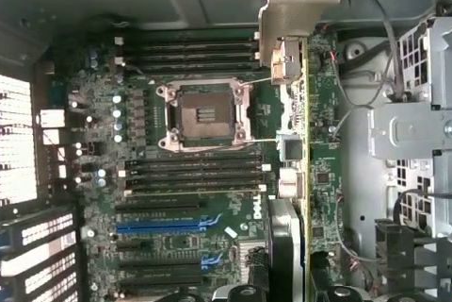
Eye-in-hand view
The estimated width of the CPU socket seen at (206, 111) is 3.4 inches.
